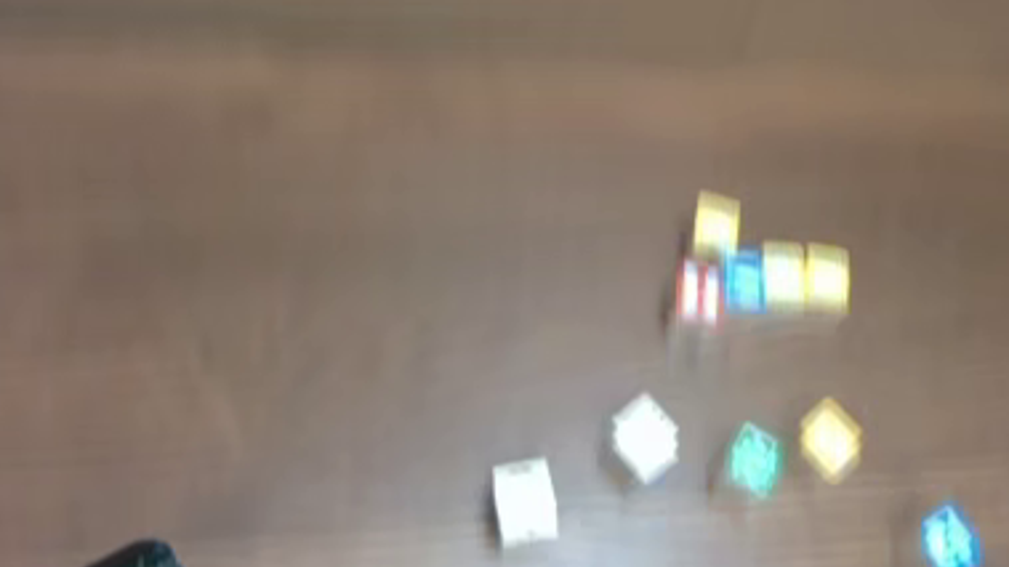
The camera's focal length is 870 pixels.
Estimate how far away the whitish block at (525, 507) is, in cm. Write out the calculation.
Physical size: about 4.6 cm
Edges: (519, 461), (530, 542)
Size in the image = sqrt((530 - 519)^2 + (542 - 461)^2) = 82 px
Distance = focal length * physical size / size in the image = 870 * 4.6 / 82 = 48.8 cm
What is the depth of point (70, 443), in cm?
45.5
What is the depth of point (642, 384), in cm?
54.6
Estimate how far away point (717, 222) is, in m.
0.585
